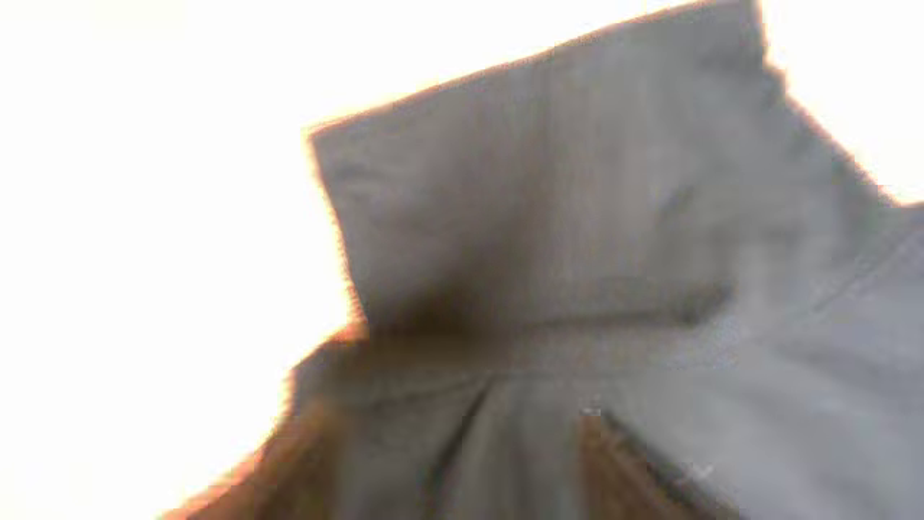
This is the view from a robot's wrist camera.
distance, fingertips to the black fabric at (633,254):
9 cm
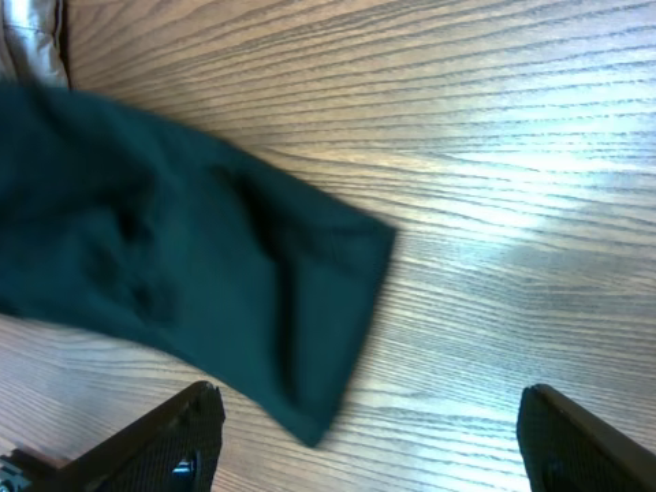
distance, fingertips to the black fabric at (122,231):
36 cm
